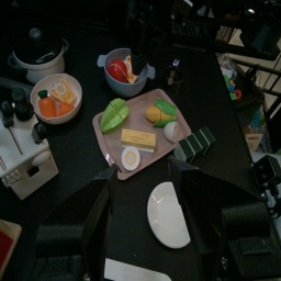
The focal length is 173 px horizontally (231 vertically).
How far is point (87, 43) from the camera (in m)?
0.561
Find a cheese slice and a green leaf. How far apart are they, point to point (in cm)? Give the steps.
Cheese slice: pixel (137, 138), depth ≈ 37.9 cm
Green leaf: pixel (114, 114), depth ≈ 40.7 cm
Difference in the image plane ≈ 7.0 cm
Depth difference = 40.7 − 37.9 = 2.8 cm
Distance = √(difference in the image plane² + depth difference²) = √(7.0² + 2.8²) = 7.5 cm
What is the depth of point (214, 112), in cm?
50.3
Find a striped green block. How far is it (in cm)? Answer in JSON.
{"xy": [198, 143], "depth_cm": 39.5}
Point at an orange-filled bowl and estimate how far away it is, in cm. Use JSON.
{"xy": [57, 97], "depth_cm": 41.0}
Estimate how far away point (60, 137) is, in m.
0.393
